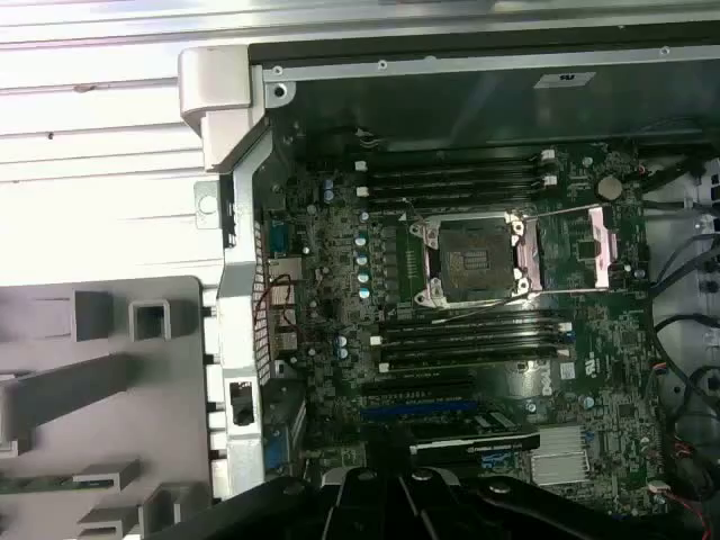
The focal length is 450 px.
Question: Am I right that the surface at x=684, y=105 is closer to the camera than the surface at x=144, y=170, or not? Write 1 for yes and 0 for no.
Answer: 1

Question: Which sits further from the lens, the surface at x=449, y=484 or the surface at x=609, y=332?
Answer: surface at x=609, y=332

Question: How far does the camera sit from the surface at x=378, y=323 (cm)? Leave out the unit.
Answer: 35.5

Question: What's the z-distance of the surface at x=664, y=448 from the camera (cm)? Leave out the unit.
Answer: 35.6

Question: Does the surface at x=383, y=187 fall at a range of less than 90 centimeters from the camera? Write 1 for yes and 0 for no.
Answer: 1

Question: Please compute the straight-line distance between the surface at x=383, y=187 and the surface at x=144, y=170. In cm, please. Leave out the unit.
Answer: 20.1

